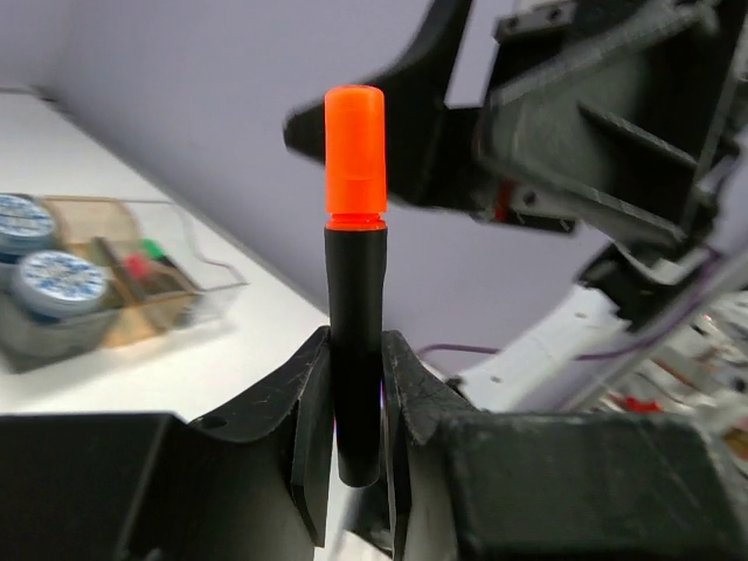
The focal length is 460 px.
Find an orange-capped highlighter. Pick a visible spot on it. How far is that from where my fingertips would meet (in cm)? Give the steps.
Where the fingertips would meet: pixel (359, 337), depth ≈ 14.9 cm
Orange-capped highlighter: pixel (354, 108), depth ≈ 10.9 cm
Ahead = object depth − fingertip depth = 10.9 − 14.9 = -4.0 cm
Right of the fingertips ≈ 0.0 cm
Down from the fingertips ≈ -5.9 cm
Distance = √(ahead² + right² + down²) = √((-4.0)² + 0.0² + (-5.9)²) = 7.1 cm
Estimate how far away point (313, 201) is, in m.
0.749
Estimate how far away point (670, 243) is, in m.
0.139
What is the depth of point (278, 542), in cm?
6.0
